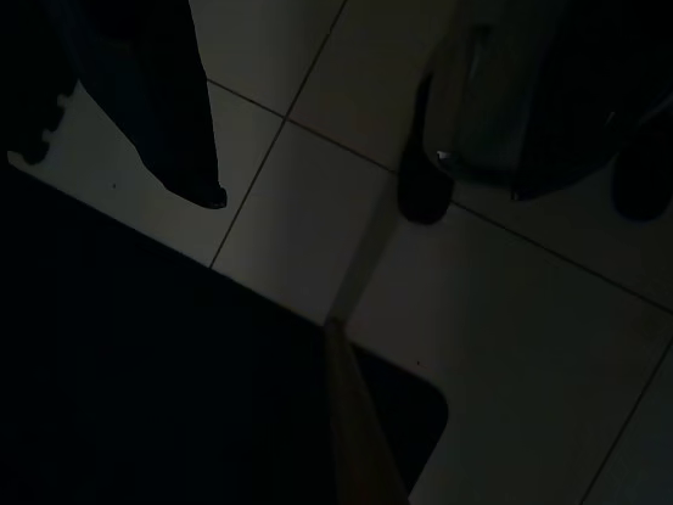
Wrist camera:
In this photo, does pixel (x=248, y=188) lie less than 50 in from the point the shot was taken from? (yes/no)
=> Yes.
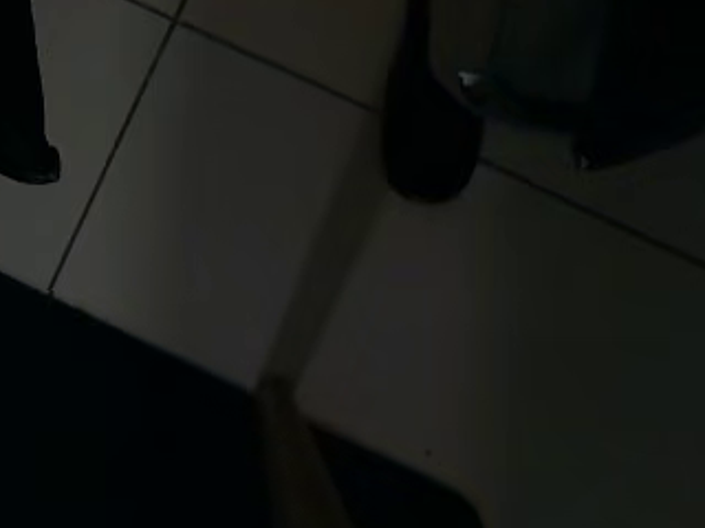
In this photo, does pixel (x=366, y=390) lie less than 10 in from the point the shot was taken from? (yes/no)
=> No.
